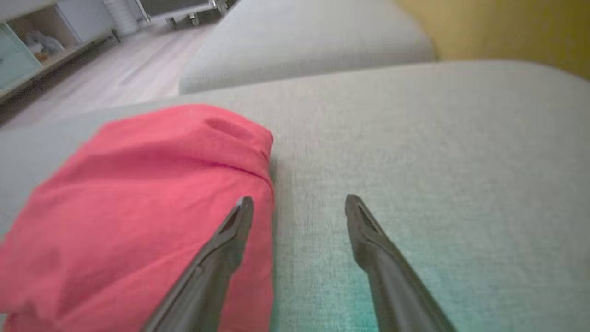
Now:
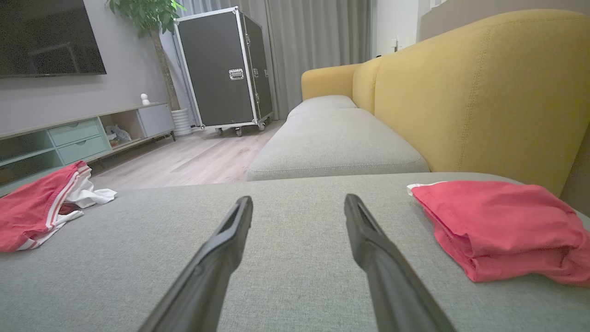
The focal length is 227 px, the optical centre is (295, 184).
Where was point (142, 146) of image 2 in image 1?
[82, 56]
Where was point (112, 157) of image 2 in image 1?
[49, 76]
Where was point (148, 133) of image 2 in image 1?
[82, 36]
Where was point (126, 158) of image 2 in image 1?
[66, 74]
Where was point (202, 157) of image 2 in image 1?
[153, 61]
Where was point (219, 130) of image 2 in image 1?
[171, 21]
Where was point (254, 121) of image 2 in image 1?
[212, 2]
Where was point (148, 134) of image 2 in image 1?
[83, 38]
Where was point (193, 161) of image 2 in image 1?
[143, 68]
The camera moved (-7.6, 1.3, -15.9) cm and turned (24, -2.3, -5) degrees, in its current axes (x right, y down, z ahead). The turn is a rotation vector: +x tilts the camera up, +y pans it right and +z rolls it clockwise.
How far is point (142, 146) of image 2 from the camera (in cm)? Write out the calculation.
Same point in image 1: (82, 56)
Lens distortion: too large to triangulate
Depth: about 294.3 cm
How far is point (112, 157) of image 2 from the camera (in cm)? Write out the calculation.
Same point in image 1: (49, 76)
Lens distortion: too large to triangulate
Depth: about 254.2 cm
